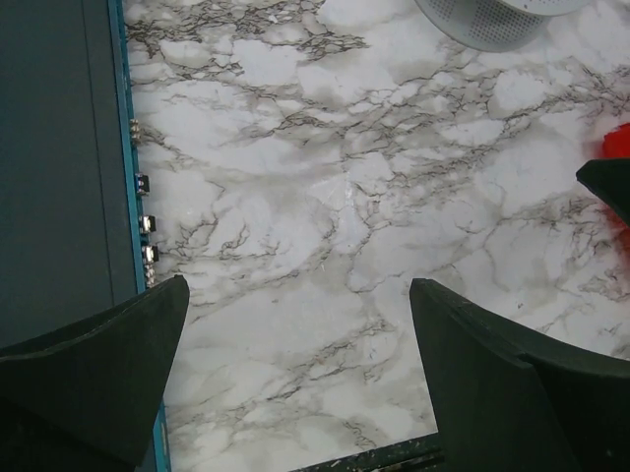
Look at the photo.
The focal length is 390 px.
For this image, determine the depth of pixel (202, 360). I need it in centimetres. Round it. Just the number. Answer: 32
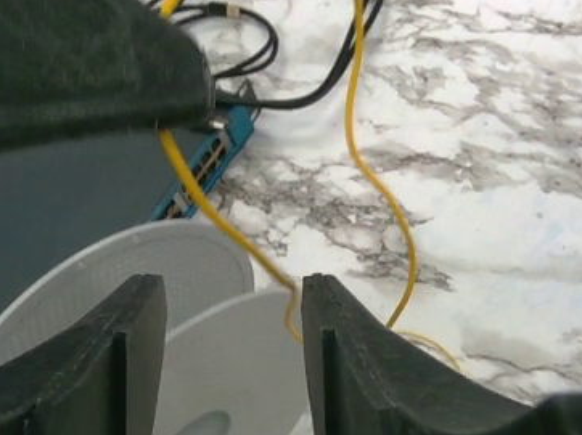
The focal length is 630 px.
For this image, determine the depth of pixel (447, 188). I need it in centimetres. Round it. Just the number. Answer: 47
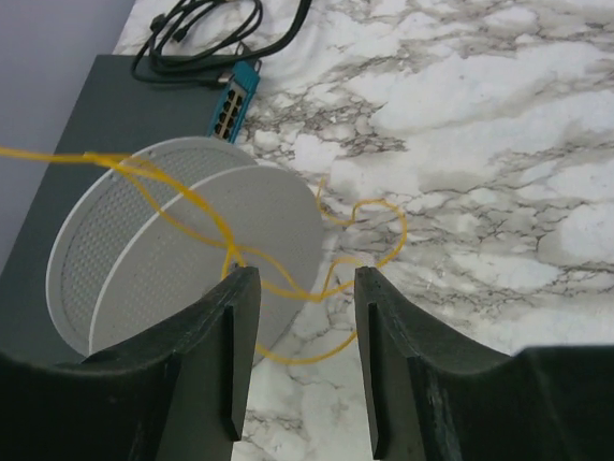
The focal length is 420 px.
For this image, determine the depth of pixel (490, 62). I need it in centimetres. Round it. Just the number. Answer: 37
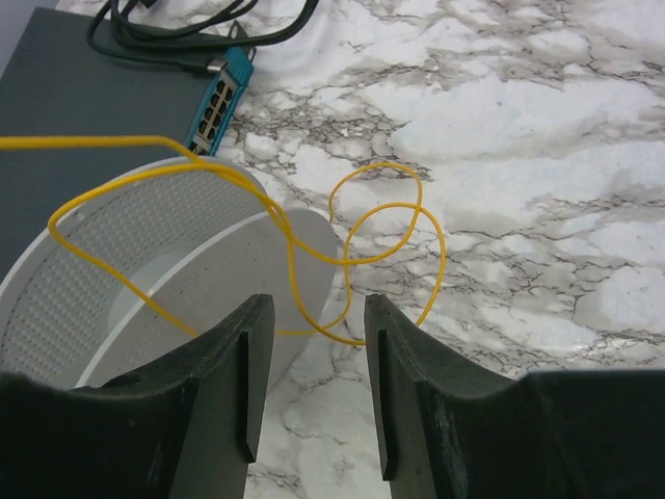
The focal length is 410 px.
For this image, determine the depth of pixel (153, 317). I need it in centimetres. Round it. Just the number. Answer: 16
